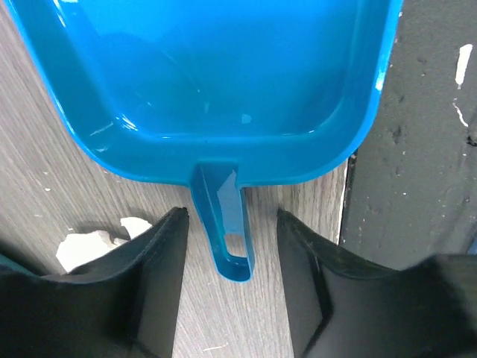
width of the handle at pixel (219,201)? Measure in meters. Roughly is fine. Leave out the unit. 0.02
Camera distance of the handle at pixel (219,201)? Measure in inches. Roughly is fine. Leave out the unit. 5
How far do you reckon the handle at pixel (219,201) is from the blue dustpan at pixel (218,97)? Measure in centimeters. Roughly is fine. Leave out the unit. 5
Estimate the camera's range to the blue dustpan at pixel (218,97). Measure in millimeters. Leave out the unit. 118
